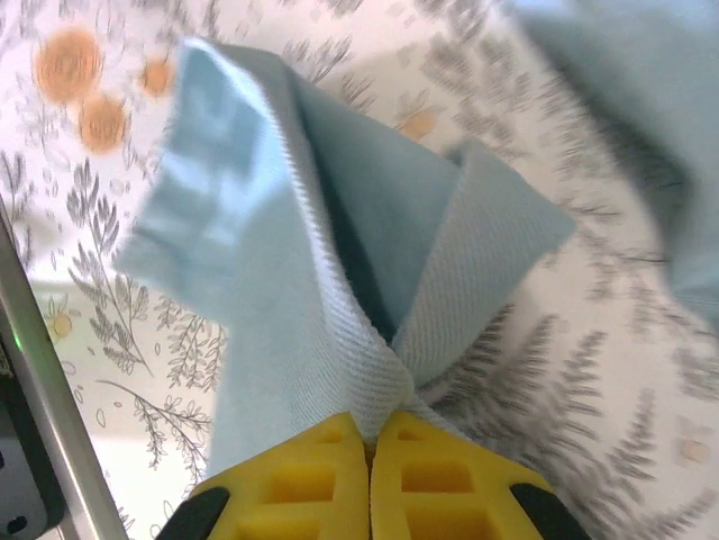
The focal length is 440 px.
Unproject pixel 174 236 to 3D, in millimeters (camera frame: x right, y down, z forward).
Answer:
(-93, -16, 217)

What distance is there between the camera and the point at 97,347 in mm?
214

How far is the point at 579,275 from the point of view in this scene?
0.18 meters

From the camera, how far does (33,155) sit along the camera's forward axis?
0.23 meters

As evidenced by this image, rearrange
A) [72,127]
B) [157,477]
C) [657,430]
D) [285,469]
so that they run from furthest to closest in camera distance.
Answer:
[72,127] > [157,477] > [657,430] > [285,469]

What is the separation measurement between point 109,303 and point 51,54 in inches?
5.50

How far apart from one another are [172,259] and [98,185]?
5.6 cm

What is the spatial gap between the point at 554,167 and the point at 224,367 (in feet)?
0.56

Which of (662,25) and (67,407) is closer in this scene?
(662,25)

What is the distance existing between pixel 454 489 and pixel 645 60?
20.0 cm

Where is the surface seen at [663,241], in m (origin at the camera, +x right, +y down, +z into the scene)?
(0.124, -0.012, 0.179)

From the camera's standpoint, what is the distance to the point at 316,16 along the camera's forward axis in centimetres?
21.1

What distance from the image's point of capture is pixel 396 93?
20.2 cm

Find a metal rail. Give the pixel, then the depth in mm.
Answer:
(45,371), 218 mm

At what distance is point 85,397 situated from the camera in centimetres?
21.3

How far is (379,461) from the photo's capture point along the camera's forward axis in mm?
69

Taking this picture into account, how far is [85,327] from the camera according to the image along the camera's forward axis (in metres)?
0.22

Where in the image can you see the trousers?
(337, 259)

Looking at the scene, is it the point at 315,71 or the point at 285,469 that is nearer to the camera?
the point at 285,469
